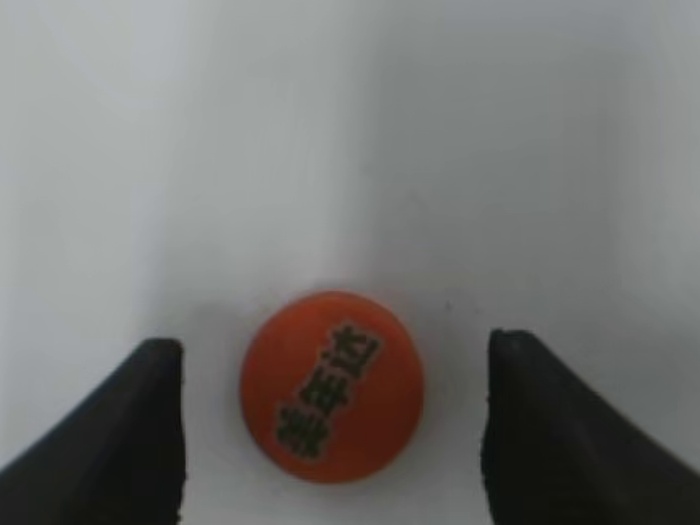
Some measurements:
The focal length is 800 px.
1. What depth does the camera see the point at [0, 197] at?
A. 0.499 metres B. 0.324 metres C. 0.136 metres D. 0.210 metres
C
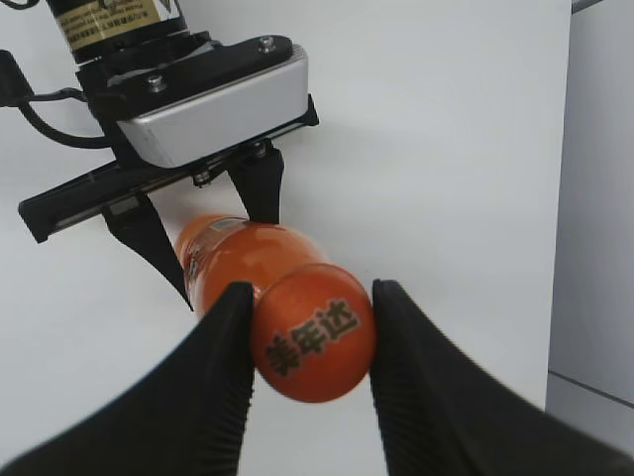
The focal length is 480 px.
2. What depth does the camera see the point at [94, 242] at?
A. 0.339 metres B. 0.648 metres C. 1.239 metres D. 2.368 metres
A
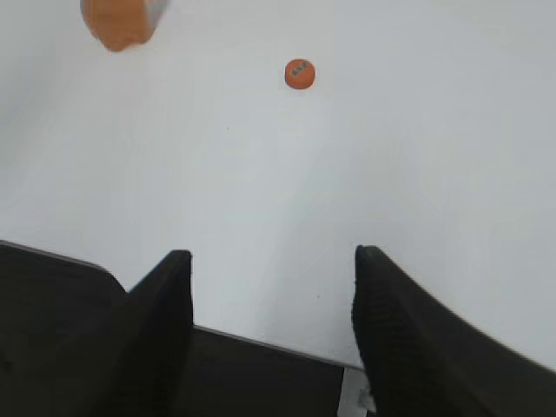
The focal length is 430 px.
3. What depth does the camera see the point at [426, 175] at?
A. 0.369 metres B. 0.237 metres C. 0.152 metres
A
